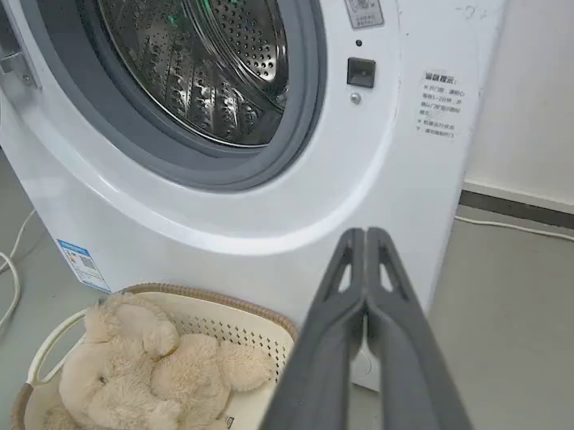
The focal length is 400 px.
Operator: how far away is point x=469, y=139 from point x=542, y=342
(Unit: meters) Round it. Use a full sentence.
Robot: A string stretched from point x=542, y=342 to point x=469, y=139 would measure 0.53 m.
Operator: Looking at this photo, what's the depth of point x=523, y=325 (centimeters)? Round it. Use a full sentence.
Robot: Measured from the camera, point x=523, y=325 is 65 cm away.
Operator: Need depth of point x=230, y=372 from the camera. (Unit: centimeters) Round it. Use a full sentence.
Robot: From where the picture was taken, point x=230, y=372 is about 55 cm away.
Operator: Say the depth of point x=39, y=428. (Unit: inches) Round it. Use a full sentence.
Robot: Point x=39, y=428 appears at a camera distance of 19 in.
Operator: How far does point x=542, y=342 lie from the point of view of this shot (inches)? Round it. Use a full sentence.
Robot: Along the camera's viewing axis, point x=542, y=342 is 24 in out.
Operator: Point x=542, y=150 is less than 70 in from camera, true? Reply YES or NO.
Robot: YES
